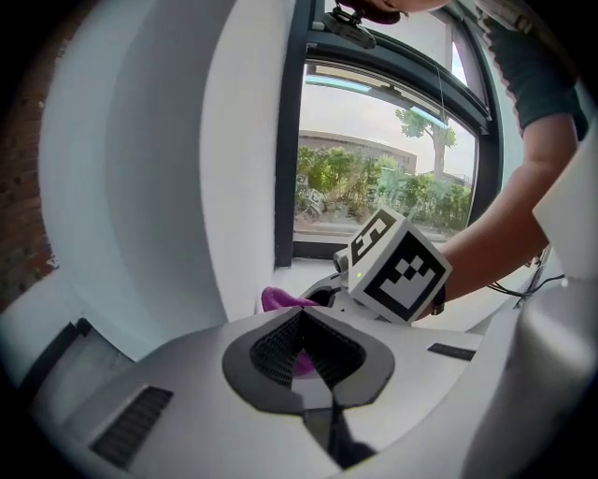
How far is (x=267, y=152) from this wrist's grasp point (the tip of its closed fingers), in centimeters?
21.0

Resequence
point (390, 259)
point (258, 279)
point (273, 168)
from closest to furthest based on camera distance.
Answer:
point (390, 259) < point (258, 279) < point (273, 168)

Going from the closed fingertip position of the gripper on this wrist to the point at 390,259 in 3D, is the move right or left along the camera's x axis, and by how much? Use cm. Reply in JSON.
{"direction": "right", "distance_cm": 5.1}

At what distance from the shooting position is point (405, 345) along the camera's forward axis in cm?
4.7

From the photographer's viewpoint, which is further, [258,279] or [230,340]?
[258,279]

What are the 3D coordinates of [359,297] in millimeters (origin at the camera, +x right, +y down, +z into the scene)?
(40, 40, 88)

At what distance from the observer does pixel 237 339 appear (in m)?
0.060

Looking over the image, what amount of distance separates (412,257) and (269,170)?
230mm

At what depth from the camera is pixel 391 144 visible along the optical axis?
38.3 centimetres

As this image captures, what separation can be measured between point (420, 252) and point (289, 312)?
10.0 cm

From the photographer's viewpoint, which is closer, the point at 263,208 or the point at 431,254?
the point at 431,254

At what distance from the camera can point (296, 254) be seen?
1.306 feet

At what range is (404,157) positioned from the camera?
15.60 inches

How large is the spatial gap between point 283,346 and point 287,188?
10.75 inches

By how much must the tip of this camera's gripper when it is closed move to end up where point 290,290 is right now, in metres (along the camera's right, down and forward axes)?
(-0.029, 0.056, 0.173)

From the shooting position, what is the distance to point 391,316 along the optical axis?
86mm

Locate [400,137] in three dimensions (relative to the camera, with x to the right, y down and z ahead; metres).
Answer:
(0.350, -0.350, 0.373)

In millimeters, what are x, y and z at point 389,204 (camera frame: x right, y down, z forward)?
(319, -120, 454)

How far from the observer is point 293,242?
38.7 centimetres

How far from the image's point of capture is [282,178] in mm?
279

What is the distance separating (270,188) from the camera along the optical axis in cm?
24.6

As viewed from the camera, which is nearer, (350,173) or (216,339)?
(216,339)

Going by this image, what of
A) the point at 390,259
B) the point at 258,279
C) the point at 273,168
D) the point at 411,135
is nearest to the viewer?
the point at 390,259

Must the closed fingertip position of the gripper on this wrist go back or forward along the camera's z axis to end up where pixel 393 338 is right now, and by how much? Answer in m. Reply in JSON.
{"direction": "back", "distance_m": 0.055}

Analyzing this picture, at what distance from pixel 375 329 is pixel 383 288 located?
0.098ft

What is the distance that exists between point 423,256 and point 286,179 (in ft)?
0.877

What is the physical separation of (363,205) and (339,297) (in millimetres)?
401
